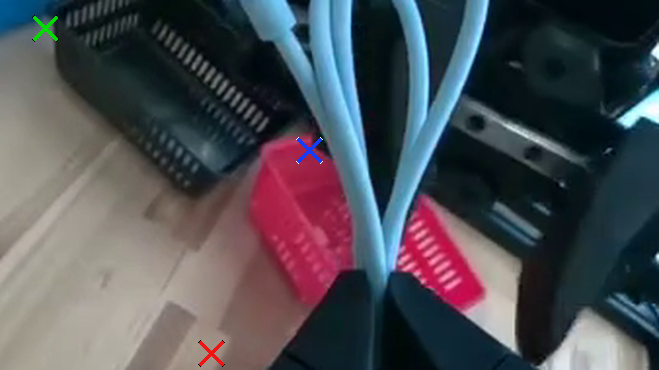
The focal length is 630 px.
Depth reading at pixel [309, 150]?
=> 44.1 cm.
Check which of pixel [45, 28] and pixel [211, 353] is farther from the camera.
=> Pixel [45, 28].
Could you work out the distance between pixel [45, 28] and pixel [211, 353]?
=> 25.8 cm.
